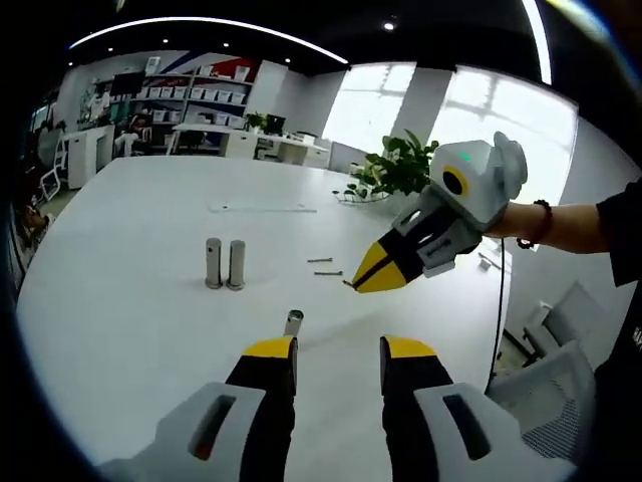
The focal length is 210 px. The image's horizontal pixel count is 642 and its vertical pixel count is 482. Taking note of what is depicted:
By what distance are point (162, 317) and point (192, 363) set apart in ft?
0.22

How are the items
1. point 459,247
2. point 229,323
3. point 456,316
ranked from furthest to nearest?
point 456,316
point 229,323
point 459,247

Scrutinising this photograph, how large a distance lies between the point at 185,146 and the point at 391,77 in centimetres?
388.9

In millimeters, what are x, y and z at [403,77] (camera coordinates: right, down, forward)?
(1181, -2813, 2639)

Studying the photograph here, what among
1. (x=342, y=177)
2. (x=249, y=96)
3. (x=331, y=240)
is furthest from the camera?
(x=249, y=96)

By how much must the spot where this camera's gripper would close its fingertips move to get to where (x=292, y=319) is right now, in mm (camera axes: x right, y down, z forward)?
(-40, 8, 61)

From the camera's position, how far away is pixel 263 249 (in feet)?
1.18

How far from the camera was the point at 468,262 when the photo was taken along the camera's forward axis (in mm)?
701

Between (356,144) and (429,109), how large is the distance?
155.1 centimetres

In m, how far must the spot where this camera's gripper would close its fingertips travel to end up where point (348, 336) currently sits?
0.15

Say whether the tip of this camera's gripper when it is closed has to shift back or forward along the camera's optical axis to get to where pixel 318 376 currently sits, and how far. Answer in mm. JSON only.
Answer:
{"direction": "forward", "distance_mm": 78}

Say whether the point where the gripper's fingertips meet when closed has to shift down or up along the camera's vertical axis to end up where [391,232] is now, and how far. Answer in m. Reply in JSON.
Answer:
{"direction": "up", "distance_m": 0.070}

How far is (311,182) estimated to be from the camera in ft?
2.92

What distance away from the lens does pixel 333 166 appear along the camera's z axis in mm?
1685

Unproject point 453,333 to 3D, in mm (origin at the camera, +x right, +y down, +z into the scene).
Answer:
(216, 161, 315)

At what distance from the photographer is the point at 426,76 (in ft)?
7.33

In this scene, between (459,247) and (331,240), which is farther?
(331,240)

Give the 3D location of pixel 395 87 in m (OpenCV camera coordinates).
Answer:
(1.055, -2.667, 2.801)

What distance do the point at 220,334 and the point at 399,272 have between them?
0.20 m

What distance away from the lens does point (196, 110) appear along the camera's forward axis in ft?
11.15

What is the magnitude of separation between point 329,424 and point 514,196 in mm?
256

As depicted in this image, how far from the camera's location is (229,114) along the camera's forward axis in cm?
394.9

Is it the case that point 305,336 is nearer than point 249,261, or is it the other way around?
point 305,336

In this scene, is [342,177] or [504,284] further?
[342,177]

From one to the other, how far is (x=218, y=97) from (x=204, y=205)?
16.894ft

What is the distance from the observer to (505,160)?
114mm

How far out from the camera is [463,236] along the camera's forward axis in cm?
17.0
